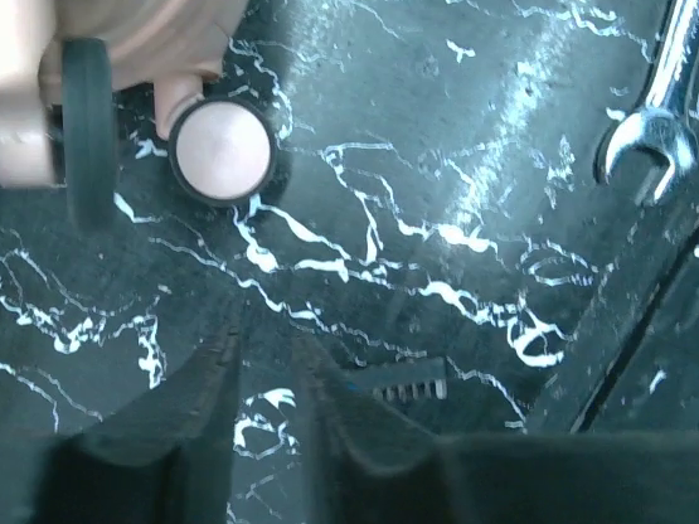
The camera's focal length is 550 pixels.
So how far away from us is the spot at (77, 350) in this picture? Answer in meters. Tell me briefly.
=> About 0.326 m.
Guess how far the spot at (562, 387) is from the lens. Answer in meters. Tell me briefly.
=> I'd estimate 0.340 m.
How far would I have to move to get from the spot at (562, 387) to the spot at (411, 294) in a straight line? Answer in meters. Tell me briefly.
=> ~0.106 m
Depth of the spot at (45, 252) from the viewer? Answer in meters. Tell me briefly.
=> 0.317 m, roughly.
